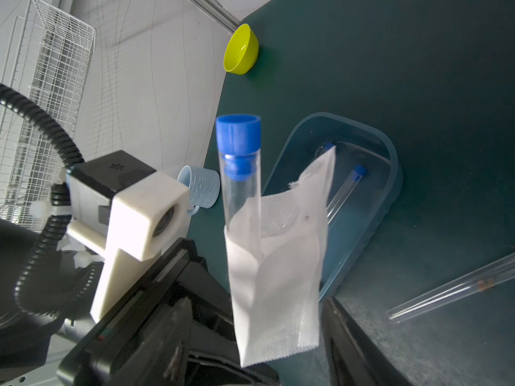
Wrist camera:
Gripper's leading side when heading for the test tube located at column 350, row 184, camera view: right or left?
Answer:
right
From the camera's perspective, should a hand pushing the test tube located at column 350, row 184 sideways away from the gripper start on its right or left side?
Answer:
left
